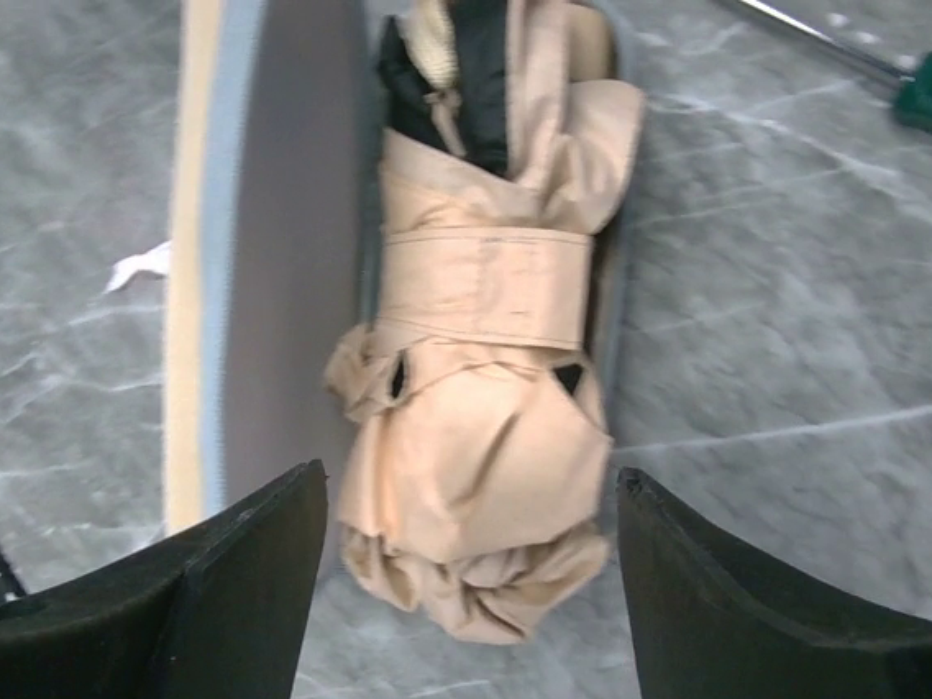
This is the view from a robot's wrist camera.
Operator: In a mirror-image copy of this picture, where would the shaft located at <875, 66> be relative to the bundled canopy located at <460, 378>: right or left? Answer in JSON.
Robot: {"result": "left"}
Operator: If the bundled canopy located at <460, 378> were shoved sideways into the shaft located at <875, 66>, which side of the bundled canopy located at <460, 378> would take the hit, left or right, as the camera sees it? Answer in JSON.
Robot: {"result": "right"}
